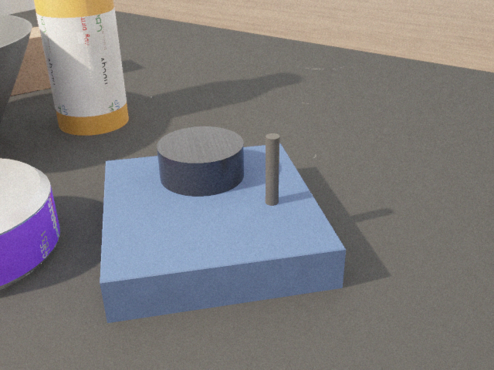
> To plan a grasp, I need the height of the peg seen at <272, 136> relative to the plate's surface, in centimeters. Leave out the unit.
3.7
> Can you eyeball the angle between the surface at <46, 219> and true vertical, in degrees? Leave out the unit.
0
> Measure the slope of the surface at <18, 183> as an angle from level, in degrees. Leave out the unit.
0
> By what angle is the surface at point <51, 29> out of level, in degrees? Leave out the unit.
90
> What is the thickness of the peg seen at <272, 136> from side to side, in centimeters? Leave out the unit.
0.7
